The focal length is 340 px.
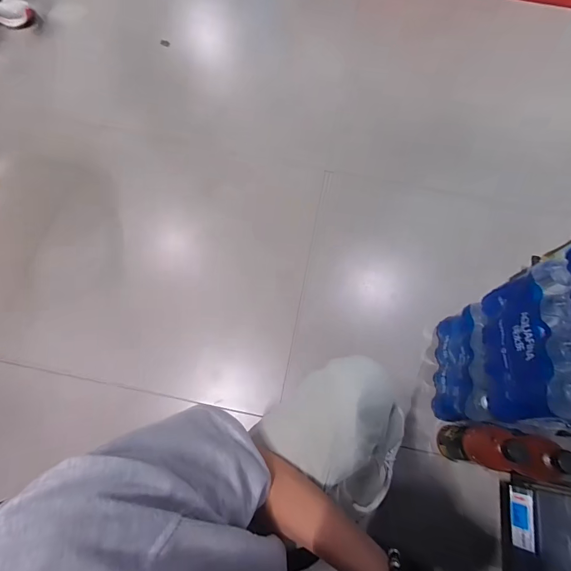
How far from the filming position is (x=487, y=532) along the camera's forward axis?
759 mm

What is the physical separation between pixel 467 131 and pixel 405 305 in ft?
1.818

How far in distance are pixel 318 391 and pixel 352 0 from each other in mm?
1711

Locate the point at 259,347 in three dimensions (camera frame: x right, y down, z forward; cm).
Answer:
(-7.4, 17.5, 97.9)

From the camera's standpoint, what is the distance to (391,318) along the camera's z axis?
97.7 cm

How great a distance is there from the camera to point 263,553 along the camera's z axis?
1.161 feet

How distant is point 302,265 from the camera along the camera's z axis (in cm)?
102.8

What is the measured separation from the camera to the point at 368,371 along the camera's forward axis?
457 mm

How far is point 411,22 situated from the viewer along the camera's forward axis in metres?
1.304

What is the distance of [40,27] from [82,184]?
2.662 ft

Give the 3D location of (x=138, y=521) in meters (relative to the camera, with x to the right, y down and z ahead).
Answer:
(-0.083, 0.134, 0.196)

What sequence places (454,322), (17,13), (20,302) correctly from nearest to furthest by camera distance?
(454,322) < (20,302) < (17,13)

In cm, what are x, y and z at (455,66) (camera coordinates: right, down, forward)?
(57.4, -73.6, 116.1)

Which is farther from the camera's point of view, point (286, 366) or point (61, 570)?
point (286, 366)

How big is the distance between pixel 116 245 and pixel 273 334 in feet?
1.901

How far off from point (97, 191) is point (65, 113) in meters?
0.355

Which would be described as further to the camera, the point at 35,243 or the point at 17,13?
the point at 17,13

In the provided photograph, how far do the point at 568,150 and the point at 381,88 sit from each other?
0.678 meters

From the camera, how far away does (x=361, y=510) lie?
70.3 cm

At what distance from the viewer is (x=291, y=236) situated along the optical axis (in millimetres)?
1089

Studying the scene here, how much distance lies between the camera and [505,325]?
0.653 metres

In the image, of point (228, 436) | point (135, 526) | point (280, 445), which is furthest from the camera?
point (280, 445)
